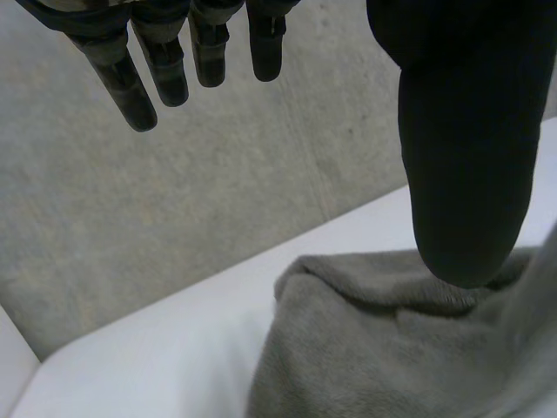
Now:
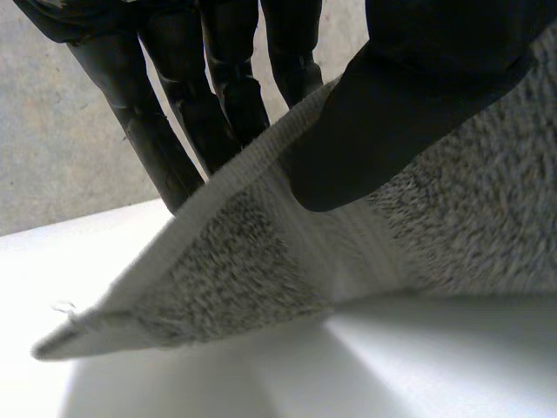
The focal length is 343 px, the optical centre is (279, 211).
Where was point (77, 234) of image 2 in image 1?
[203, 312]
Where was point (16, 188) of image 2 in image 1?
[142, 273]
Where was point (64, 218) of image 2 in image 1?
[179, 288]
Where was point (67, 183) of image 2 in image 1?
[177, 261]
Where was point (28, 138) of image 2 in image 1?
[145, 233]
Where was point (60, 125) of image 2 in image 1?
[166, 219]
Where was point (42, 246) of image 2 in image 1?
[183, 329]
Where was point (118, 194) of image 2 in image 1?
[215, 262]
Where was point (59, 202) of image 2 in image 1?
[173, 277]
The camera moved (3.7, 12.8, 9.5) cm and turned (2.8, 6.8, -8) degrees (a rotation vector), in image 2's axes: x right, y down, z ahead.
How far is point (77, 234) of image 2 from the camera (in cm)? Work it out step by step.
Match in image 1: (203, 312)
Lens distortion: small
With the camera's turn undone = (203, 312) rotated by (-2.8, -6.8, 8) degrees = (142, 319)
Parallax in y = 319 − 234 = 85 px
Pixels from centre = 319 − 211 = 108 px
Depth = (focal length × move down − pixels from centre × move ahead) / parallax = (343 × 12.8 − 108 × 9.5) / 85 = (4390.4 − 1026) / 85 = 3364.4 / 85 = 39.6 cm
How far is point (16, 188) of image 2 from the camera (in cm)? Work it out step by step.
Match in image 1: (142, 273)
Lens distortion: small
With the camera's turn undone = (142, 273) rotated by (-2.8, -6.8, 8) degrees = (82, 271)
Parallax in y = 271 − 188 = 83 px
Pixels from centre = 271 − 211 = 60 px
Depth = (focal length × move down − pixels from centre × move ahead) / parallax = (343 × 12.8 − 60 × 9.5) / 83 = (4390.4 − 570) / 83 = 3820.4 / 83 = 46.0 cm
